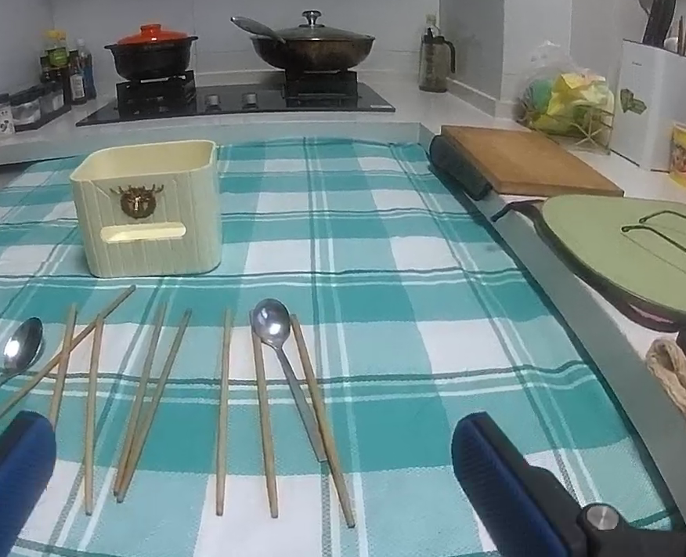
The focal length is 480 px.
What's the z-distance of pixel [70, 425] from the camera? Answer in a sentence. The range from the camera to pixel [70, 425] is 32.0 cm.
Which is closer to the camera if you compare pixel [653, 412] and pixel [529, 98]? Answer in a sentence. In the depth comparison of pixel [653, 412] and pixel [529, 98], the closer one is pixel [653, 412].
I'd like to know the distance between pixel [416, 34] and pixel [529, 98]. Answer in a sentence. The direct distance between pixel [416, 34] and pixel [529, 98] works out to 61.0 cm.
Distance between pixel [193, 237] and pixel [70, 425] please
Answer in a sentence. In the real scene, pixel [193, 237] and pixel [70, 425] are separated by 25.3 cm, point to point.
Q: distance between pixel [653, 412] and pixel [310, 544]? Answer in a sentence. distance from pixel [653, 412] to pixel [310, 544] is roughly 26.9 cm
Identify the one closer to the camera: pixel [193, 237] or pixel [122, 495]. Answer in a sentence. Between pixel [193, 237] and pixel [122, 495], the one closer to the camera is pixel [122, 495].
